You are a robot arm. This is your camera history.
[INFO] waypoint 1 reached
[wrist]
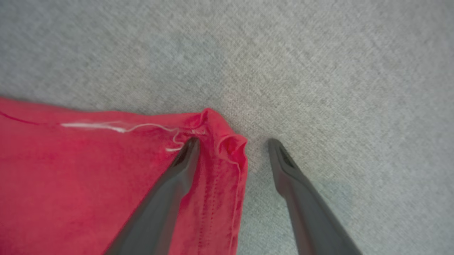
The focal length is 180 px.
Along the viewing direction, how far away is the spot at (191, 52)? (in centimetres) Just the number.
7.7
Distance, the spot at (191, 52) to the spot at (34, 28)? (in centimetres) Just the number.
6.7
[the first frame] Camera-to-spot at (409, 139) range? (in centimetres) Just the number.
10.1
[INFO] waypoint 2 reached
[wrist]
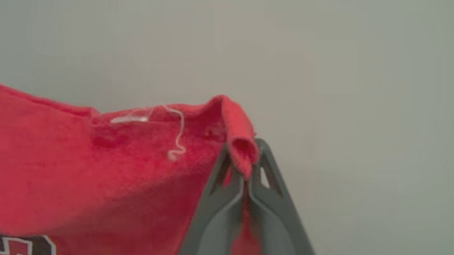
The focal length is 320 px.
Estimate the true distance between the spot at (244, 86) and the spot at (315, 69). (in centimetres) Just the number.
6.4
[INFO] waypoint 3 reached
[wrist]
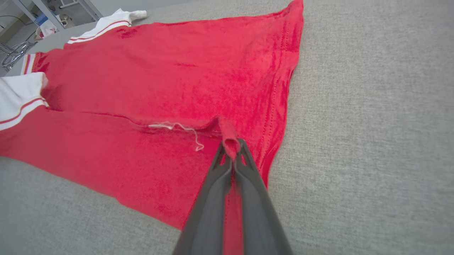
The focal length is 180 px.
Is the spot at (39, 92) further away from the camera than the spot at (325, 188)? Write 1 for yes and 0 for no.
1
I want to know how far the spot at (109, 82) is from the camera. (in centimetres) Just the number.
23.0
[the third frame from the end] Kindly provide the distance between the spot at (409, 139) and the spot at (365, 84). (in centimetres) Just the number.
5.1
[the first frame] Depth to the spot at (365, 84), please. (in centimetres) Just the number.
9.0
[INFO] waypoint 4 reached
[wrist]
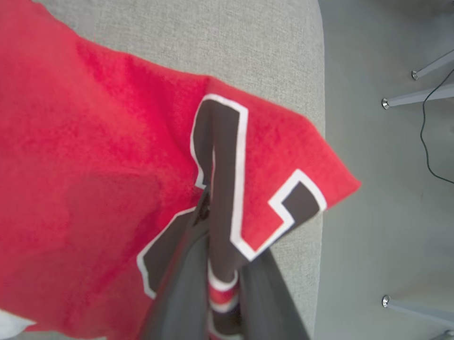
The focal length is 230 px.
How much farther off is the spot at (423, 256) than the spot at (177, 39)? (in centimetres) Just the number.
82.4
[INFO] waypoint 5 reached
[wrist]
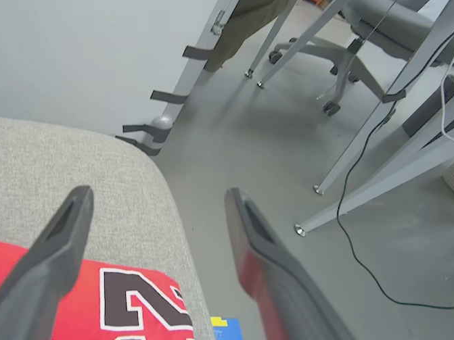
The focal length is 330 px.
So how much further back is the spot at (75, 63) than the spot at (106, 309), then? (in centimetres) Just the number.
25.4
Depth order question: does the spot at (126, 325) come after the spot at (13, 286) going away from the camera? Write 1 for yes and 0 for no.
1
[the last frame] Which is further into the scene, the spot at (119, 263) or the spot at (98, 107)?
spot at (98, 107)
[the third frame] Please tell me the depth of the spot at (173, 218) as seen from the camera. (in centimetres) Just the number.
13.8
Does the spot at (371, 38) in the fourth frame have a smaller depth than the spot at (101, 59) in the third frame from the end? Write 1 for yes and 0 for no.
0
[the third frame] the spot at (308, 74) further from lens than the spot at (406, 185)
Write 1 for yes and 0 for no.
1
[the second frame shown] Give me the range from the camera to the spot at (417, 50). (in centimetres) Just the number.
21.9
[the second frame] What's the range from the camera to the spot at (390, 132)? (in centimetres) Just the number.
25.5
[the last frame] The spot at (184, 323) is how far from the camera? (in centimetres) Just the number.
24.2
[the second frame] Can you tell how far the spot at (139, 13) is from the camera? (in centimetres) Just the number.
28.4
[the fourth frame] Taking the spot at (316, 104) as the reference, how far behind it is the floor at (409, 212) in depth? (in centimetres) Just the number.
74.8
